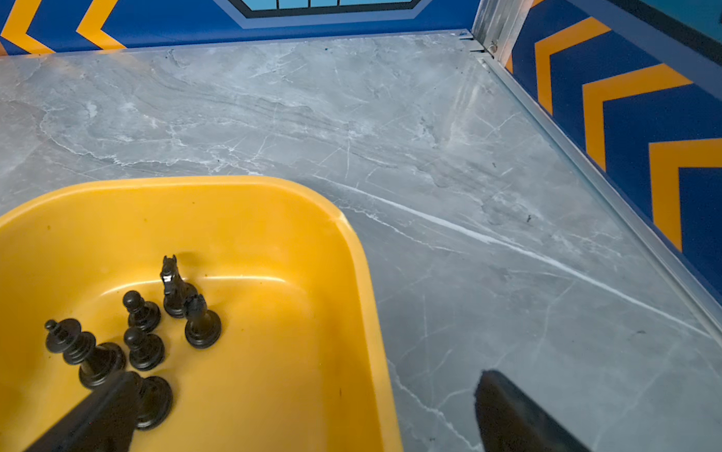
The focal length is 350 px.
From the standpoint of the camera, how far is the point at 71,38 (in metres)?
0.34

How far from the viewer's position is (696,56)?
11.07 inches

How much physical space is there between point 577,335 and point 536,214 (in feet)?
0.25

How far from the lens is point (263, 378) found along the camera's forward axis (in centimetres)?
16.6

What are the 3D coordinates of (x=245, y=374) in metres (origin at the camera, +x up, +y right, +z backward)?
(-0.066, -0.056, -0.166)

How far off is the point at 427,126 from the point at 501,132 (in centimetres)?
5.9

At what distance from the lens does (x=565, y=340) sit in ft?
0.68

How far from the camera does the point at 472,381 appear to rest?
18.6cm

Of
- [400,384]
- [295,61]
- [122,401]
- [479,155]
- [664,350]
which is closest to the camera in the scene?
[122,401]

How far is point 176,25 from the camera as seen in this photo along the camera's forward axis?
36.0 cm

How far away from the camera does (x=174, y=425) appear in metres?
0.15

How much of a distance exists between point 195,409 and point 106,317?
2.64 inches

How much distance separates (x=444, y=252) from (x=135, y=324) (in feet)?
0.58

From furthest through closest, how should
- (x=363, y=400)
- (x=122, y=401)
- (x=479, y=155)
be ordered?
(x=479, y=155) → (x=363, y=400) → (x=122, y=401)

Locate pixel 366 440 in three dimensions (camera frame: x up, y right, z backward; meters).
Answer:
(-0.063, 0.000, -0.120)

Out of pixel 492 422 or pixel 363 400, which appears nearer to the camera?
pixel 492 422

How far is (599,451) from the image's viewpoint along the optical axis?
17.8 centimetres

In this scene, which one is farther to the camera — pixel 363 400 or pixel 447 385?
pixel 447 385

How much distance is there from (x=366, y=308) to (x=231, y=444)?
0.283 ft

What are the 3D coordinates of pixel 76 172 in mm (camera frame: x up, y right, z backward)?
(36, -210, -225)

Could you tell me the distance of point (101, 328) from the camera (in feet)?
0.54

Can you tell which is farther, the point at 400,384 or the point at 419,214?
the point at 419,214

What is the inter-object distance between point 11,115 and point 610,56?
530mm
